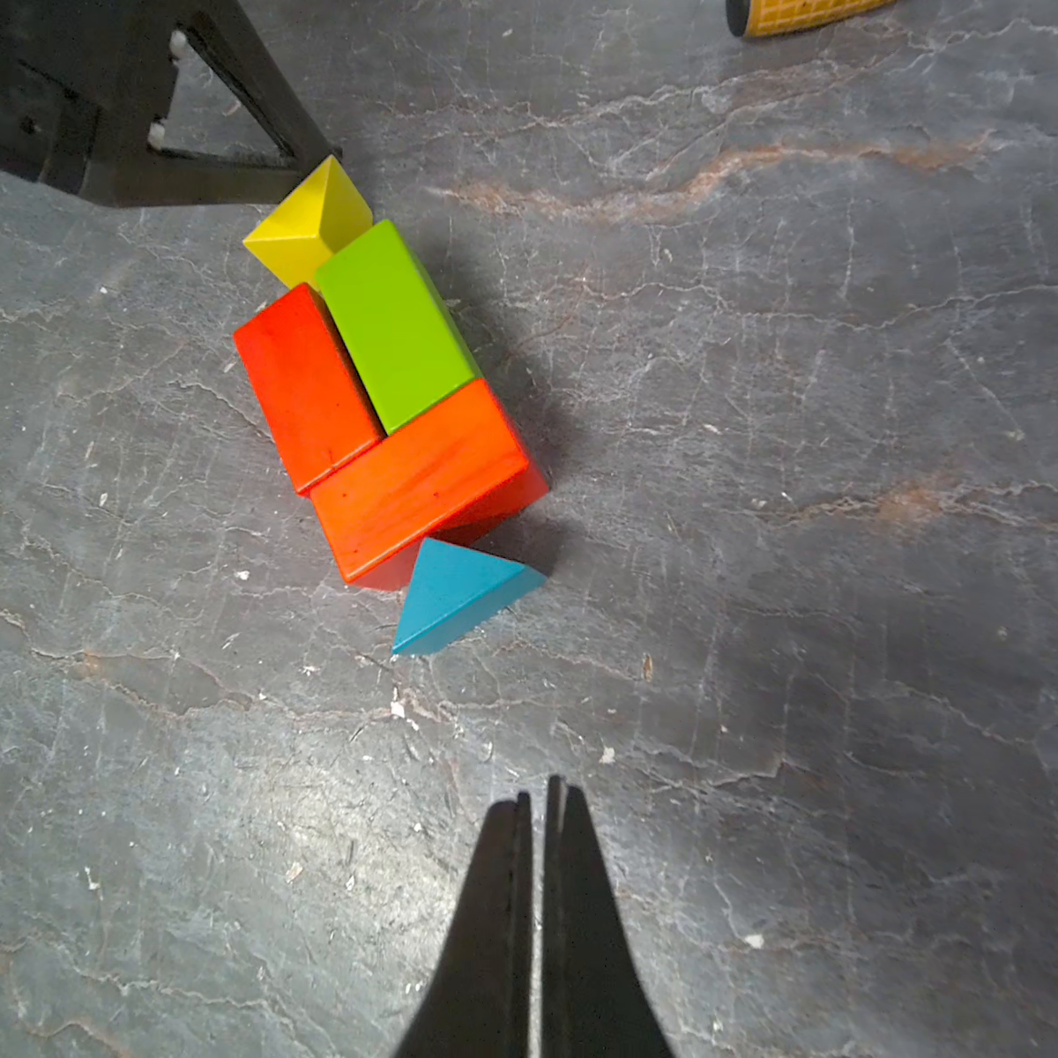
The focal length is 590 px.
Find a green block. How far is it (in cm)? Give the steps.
Pixel: (394, 321)
Endpoints: (347, 347), (441, 298)
Size in the image = sqrt((441 - 347)^2 + (347 - 298)^2) = 106 px
Actual size ≈ 3.2 cm
Depth = focal length * actual size / size in the image = 590 * 3.2 / 106 = 17.8 cm
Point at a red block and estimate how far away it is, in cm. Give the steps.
Pixel: (317, 413)
Endpoints: (262, 408), (351, 367)
Size in the image = sqrt((351 - 262)^2 + (408 - 367)^2) = 98 px
Actual size ≈ 3.1 cm
Depth = focal length * actual size / size in the image = 590 * 3.1 / 98 = 18.7 cm
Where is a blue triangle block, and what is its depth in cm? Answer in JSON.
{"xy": [465, 585], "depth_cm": 15.4}
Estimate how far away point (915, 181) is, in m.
0.179
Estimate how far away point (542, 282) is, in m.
0.201
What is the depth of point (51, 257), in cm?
26.3
